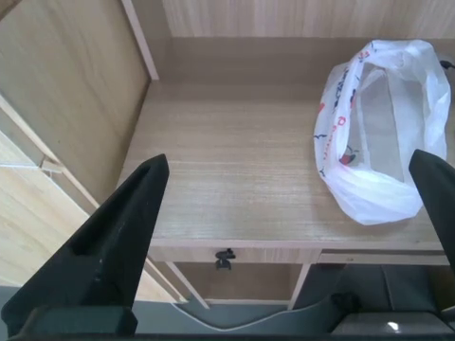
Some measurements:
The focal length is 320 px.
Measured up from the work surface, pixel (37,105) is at 6.4 inches.
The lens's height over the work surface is 16.1 inches.
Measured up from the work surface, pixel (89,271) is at 13.1 inches.
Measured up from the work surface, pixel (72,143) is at 3.6 inches.
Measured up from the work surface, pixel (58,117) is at 5.1 inches.
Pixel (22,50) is 8.3 inches above the work surface.
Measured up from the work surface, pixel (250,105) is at 0.0 inches.
